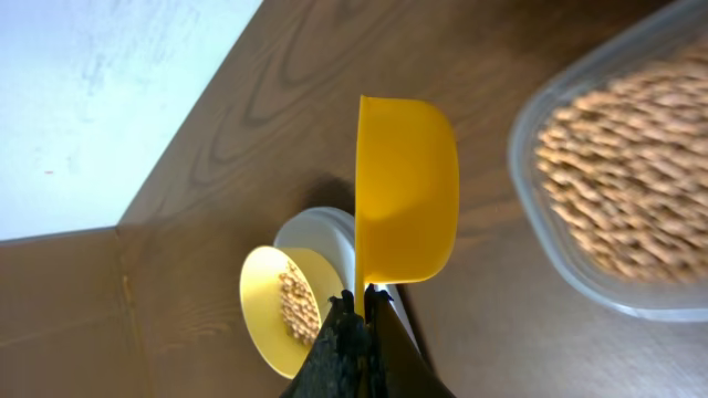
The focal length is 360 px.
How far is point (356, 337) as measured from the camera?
7.4 cm

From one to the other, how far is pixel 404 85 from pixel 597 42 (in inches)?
5.47

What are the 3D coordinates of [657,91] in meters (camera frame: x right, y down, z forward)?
(0.135, -0.047, 0.156)

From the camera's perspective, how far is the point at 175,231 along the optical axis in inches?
26.69

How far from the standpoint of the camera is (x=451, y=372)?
0.30 metres

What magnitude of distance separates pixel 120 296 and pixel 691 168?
1095 millimetres

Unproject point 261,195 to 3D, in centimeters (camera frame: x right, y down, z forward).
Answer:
(-11.6, -0.3, 46.9)

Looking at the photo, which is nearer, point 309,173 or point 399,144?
point 399,144

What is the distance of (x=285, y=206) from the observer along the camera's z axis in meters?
0.43

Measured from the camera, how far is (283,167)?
430 mm

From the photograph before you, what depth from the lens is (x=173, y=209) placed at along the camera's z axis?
2.223 feet

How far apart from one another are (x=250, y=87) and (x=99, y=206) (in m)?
0.59

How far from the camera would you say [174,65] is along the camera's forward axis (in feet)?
1.59

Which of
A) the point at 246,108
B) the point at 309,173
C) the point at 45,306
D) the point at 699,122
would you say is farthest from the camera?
the point at 45,306

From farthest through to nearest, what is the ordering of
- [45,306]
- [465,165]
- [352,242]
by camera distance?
[45,306]
[352,242]
[465,165]

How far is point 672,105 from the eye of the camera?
0.504 feet

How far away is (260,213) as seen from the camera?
18.70 inches

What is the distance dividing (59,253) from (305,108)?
84.4 centimetres

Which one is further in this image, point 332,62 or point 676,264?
point 332,62

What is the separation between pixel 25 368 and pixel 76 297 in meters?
0.16

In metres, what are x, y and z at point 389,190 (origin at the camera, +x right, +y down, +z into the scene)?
(0.010, -0.002, 0.094)

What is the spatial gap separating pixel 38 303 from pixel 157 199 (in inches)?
15.99

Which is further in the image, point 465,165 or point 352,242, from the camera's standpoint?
point 352,242
